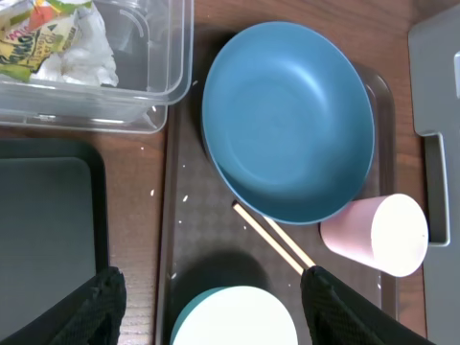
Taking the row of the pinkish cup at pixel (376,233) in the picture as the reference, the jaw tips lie below it.
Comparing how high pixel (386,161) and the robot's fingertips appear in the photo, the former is higher.
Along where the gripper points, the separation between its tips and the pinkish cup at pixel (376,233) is 0.161 metres.
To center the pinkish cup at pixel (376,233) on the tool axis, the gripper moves 0.152 metres to the right and 0.103 metres down.
